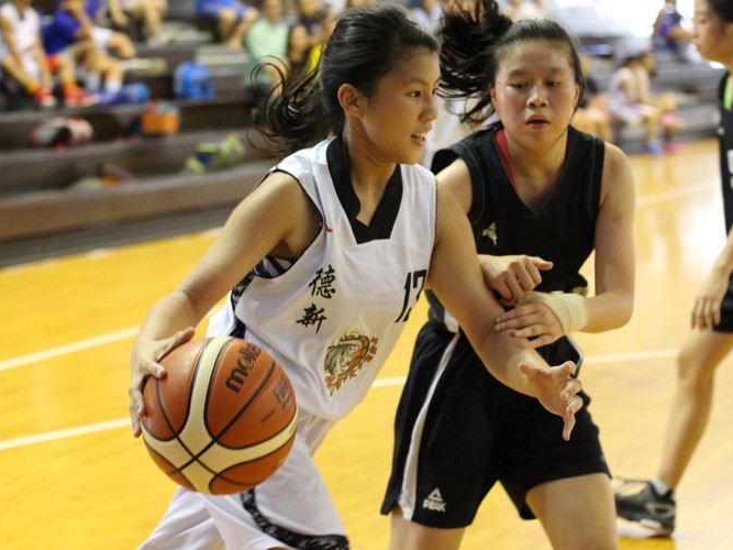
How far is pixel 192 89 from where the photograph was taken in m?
11.8

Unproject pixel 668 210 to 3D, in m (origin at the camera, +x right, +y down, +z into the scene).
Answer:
(2.95, -0.63, 10.98)

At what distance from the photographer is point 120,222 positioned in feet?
31.7

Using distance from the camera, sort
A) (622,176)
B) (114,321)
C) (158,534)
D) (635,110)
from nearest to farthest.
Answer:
(158,534), (622,176), (114,321), (635,110)

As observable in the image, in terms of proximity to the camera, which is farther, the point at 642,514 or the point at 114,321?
the point at 114,321

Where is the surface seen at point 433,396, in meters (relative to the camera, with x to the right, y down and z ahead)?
(0.17, 0.31, 2.85)

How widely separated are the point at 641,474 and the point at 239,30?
10.1 m

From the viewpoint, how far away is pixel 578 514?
2.61 m

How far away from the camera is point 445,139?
19.9 feet

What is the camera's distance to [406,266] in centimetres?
247

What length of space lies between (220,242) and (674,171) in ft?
42.8

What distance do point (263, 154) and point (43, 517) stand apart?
1.77 m

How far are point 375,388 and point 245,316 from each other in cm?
314

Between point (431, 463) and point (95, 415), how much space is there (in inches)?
106

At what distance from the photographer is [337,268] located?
2.35m

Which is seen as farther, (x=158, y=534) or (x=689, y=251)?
(x=689, y=251)

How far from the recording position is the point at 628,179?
285cm

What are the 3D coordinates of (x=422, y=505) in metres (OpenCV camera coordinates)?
(0.14, 0.57, 2.77)

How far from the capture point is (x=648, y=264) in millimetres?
8362

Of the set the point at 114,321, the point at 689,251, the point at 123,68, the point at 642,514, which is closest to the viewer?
the point at 642,514

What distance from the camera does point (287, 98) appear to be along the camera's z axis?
8.97 ft

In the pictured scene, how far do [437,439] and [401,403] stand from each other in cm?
17
